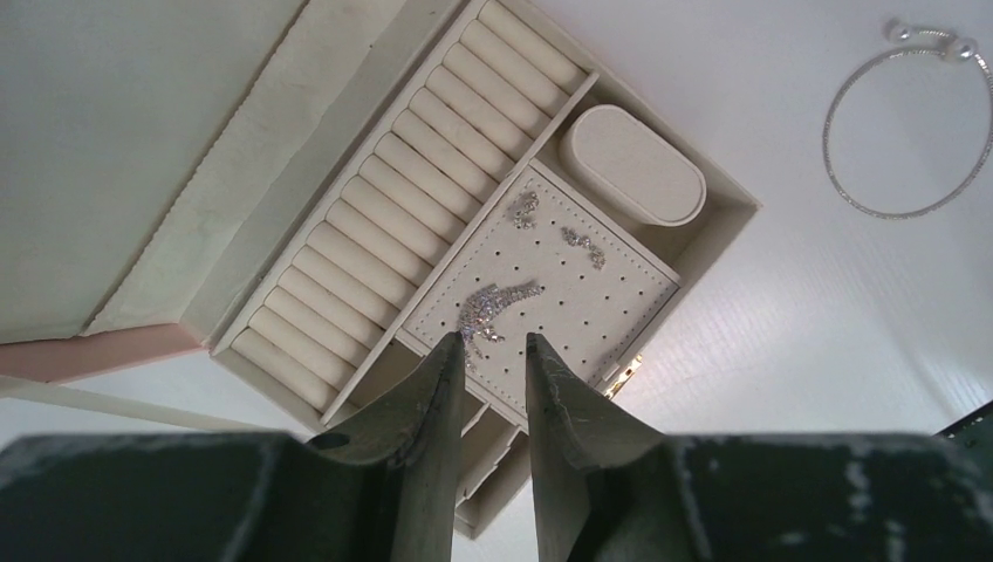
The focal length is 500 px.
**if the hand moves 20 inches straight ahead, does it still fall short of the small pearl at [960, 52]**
No

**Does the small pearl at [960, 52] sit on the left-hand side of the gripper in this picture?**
No

